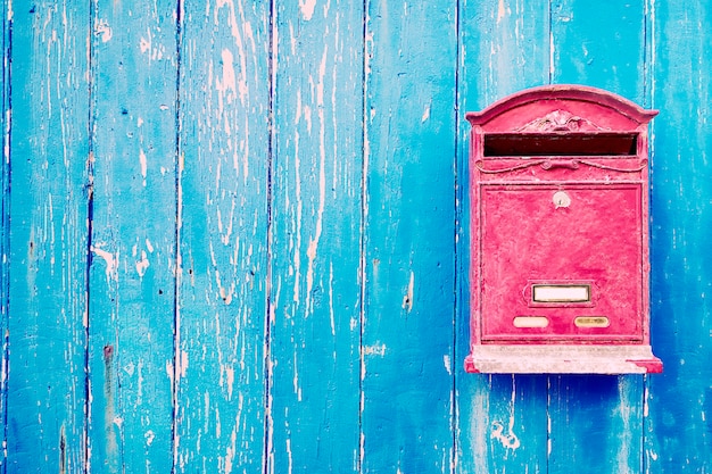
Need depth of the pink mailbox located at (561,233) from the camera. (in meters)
1.31 m.
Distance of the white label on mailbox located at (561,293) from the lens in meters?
1.31 m.
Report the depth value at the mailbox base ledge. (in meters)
1.31 m.
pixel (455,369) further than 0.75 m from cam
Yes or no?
Yes.
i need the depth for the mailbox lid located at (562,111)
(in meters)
1.32 m.
